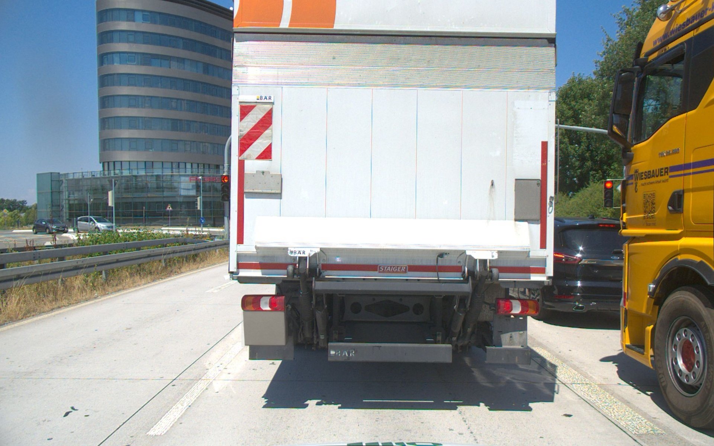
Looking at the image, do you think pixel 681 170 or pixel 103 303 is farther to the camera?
pixel 103 303

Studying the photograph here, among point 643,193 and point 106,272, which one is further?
point 106,272

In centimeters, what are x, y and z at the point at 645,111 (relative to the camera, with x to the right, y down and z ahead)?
(273, -99, 581)

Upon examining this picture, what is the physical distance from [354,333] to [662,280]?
8.76 ft

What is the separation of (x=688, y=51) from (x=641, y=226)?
1559mm

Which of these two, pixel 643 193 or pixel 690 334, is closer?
pixel 690 334

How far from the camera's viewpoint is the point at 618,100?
5.74 metres

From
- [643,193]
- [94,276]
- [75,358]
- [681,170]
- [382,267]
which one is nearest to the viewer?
[382,267]

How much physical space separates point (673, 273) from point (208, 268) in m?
15.7

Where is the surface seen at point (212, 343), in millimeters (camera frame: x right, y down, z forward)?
(-1845, 1463, 7395)

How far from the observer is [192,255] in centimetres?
2035

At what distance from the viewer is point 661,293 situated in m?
5.39

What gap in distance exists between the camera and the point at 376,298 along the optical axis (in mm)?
5099

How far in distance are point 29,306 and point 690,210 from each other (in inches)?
373

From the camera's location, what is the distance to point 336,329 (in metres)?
5.05

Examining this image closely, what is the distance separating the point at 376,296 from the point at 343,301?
341 mm

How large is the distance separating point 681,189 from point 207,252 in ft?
64.0

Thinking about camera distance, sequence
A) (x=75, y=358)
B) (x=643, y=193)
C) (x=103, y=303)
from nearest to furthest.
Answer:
(x=643, y=193) < (x=75, y=358) < (x=103, y=303)

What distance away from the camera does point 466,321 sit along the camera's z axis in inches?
197

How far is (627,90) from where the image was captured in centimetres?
573

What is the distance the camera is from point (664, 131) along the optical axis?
5290mm

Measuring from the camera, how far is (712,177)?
456 cm

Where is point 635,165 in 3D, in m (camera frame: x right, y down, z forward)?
(2.64, -0.49, 5.83)
